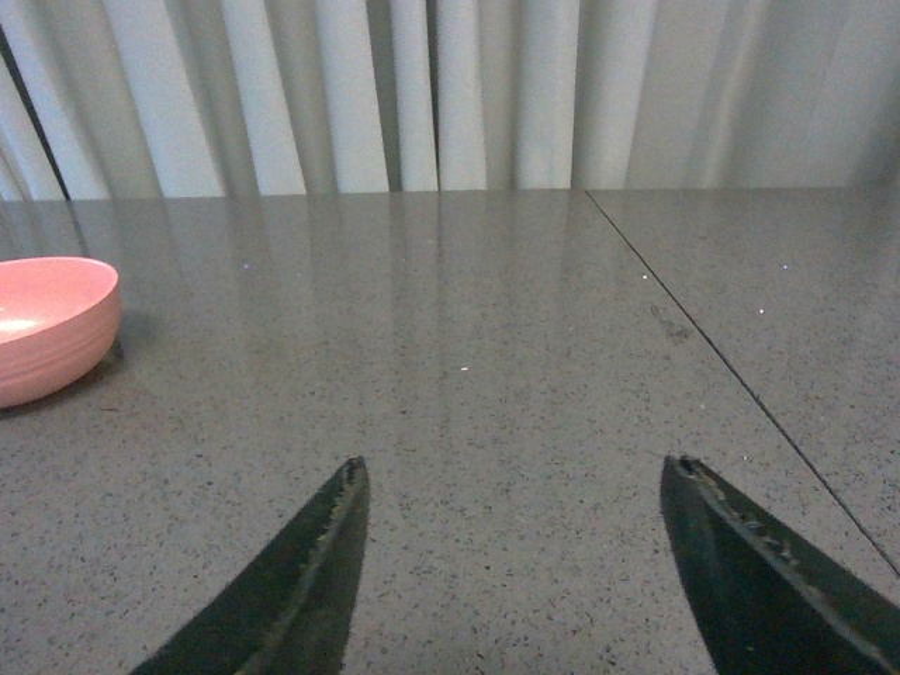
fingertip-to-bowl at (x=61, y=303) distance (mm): 410
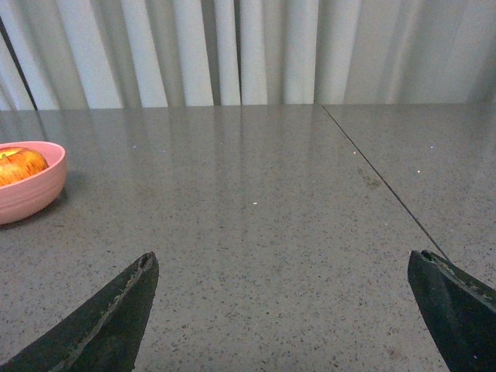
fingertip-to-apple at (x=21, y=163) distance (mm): 351
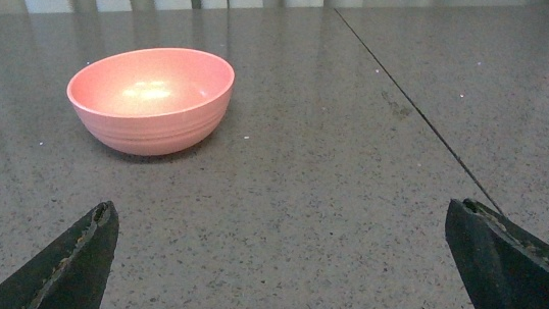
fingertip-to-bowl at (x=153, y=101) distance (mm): 322
